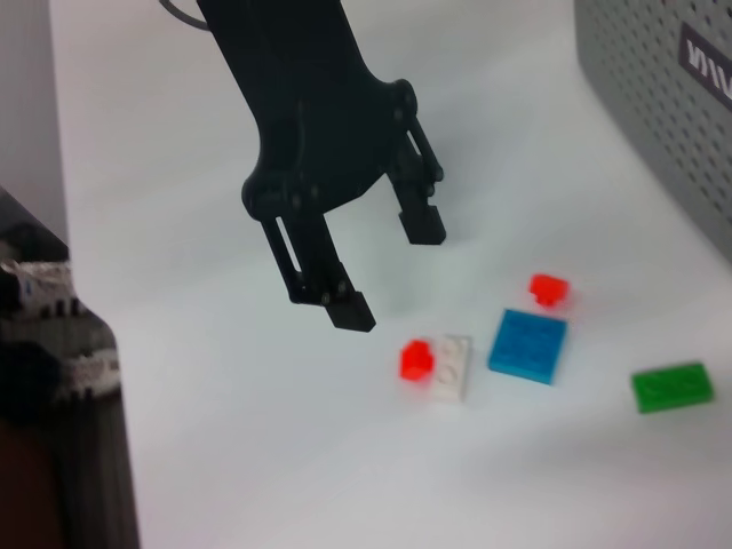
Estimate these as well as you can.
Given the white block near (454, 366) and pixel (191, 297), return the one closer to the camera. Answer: The white block near (454, 366)
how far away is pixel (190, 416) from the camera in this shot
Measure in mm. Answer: 370 millimeters
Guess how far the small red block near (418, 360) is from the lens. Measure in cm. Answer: 34.2 centimeters
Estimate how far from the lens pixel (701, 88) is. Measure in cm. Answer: 28.6 centimeters
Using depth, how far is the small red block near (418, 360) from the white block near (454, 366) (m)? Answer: 0.019 meters
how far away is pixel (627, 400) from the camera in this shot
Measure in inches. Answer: 12.5 inches
